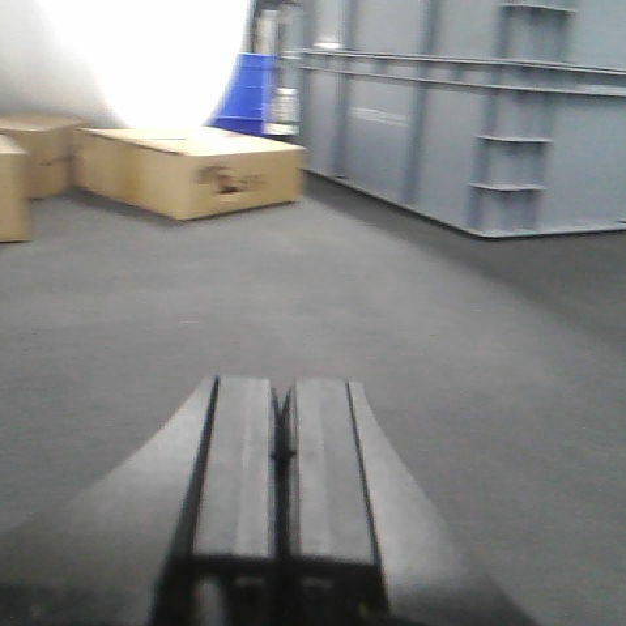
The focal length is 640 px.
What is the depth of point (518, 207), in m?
0.854
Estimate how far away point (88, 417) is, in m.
0.398
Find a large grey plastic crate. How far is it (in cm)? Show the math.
Location: (498, 149)
Opposite edges: (491, 236), (502, 60)
Apparent size = √((502 - 491)² + (236 - 60)²) = 176 px
Real size ≈ 21.8 cm
Distance from the camera = focal length × real size / apparent size = 640 × 21.8 / 176 = 79.3 cm
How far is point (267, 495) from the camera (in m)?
0.083
